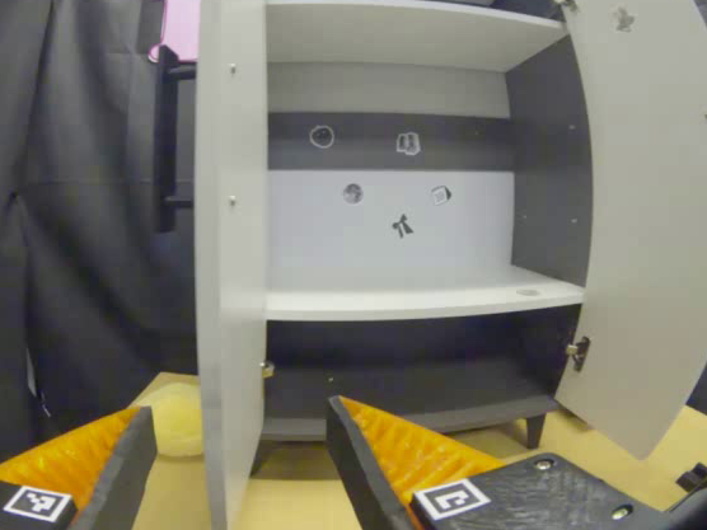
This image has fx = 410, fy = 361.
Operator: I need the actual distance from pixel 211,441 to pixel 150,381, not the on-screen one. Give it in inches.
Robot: 34.3
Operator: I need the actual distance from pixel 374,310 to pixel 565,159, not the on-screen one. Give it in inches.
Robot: 16.9
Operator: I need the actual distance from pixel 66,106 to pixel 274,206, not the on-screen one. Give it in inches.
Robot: 26.0
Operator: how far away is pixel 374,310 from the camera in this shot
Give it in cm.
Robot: 53.4
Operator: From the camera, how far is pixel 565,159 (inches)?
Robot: 23.9
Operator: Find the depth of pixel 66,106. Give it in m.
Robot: 0.777
